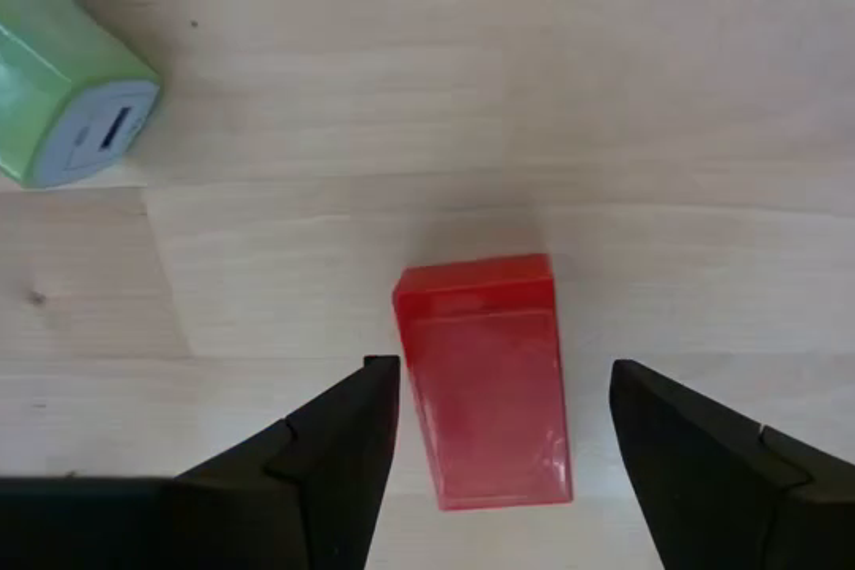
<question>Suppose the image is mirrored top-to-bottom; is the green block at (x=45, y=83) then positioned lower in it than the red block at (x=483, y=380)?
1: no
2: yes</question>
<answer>2: yes</answer>
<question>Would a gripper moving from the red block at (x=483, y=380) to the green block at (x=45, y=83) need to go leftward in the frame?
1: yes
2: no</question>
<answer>1: yes</answer>
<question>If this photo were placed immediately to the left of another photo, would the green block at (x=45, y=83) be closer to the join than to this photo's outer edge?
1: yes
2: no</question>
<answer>2: no</answer>
